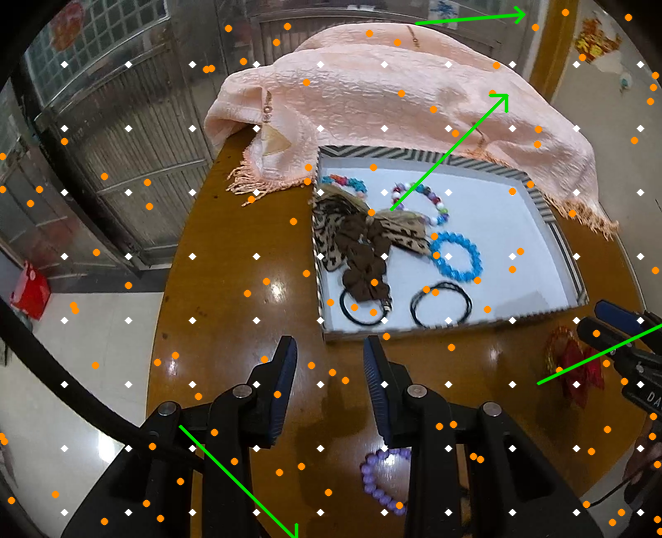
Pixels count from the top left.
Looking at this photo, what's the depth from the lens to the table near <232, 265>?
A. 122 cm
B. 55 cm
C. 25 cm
C
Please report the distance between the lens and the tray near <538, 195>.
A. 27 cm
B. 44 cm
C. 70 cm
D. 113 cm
A
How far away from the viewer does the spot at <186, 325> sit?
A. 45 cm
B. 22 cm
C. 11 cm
B
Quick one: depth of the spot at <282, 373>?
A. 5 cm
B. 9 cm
B
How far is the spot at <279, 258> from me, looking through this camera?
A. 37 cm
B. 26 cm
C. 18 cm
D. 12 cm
B
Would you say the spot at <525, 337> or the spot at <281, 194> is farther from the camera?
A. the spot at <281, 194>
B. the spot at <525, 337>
A
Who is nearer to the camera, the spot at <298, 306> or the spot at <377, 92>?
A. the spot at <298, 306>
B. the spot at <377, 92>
A
